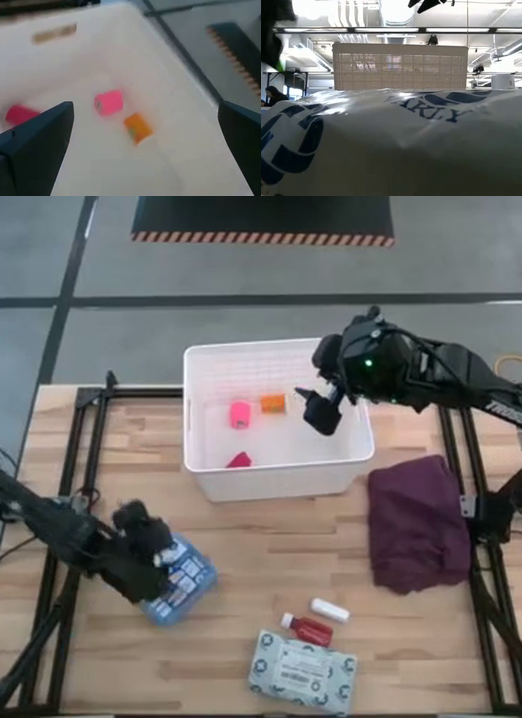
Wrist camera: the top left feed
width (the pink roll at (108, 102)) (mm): 68
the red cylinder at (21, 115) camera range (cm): 42
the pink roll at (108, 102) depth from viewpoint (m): 0.48
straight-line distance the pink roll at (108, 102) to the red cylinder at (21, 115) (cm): 18
